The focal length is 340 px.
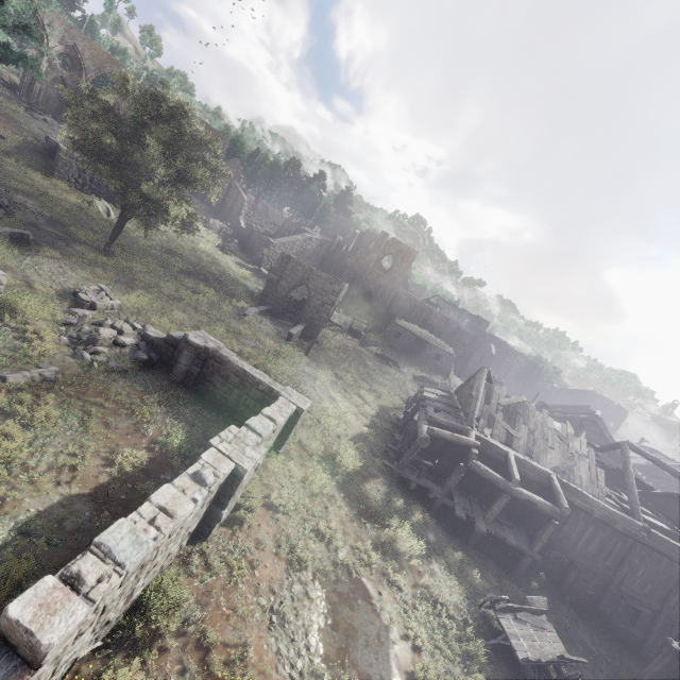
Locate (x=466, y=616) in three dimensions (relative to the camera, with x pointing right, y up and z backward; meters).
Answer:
(4.39, -9.57, -11.75)

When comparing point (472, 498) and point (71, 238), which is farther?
point (71, 238)

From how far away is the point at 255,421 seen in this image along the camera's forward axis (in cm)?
1078

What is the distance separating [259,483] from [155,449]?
349 centimetres

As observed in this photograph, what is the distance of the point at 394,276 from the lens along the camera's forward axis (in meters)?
48.0

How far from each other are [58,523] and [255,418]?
16.8 ft

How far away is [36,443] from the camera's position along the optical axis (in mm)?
8789

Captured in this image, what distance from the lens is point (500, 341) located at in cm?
6831

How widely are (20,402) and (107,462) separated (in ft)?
9.63

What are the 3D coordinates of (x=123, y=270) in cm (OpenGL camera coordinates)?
(-1283, 413, -2017)

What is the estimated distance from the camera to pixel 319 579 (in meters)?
10.2

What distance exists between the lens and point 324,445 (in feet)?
52.9

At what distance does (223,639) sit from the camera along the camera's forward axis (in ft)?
24.7

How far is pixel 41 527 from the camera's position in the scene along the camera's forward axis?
7.36 m

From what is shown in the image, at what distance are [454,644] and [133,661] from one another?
942 centimetres

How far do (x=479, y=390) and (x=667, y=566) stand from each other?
11670 millimetres

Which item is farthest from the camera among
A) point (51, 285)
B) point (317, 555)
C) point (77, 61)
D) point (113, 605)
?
point (77, 61)

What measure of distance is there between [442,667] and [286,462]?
7.81 meters

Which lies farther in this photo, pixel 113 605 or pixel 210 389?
pixel 210 389

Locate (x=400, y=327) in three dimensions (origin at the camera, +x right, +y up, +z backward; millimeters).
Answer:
(7267, 1479, -41156)

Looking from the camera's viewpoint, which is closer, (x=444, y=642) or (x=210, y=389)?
(x=444, y=642)

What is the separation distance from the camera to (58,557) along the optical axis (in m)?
7.09

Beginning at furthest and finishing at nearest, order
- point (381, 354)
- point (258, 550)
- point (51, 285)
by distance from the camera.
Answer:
point (381, 354) > point (51, 285) > point (258, 550)
